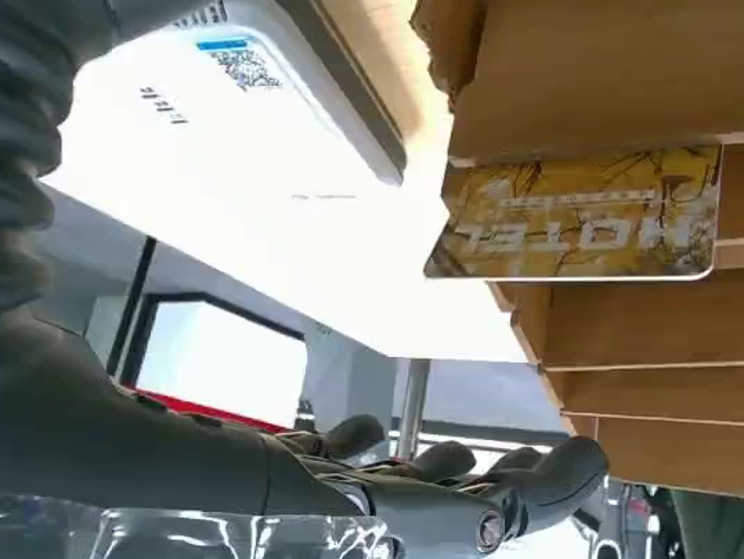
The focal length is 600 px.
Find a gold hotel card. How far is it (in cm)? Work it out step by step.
Location: (580, 215)
Edges: (449, 223), (717, 209)
Size in the image = √((717 − 449)² + (223 − 209)²) = 268 px
Physical size ≈ 5.5 cm
Depth = focal length × physical size / size in the image = 600 × 5.5 / 268 = 12.3 cm
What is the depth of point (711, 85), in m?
0.12
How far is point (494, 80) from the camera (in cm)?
14.8
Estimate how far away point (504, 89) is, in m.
0.15
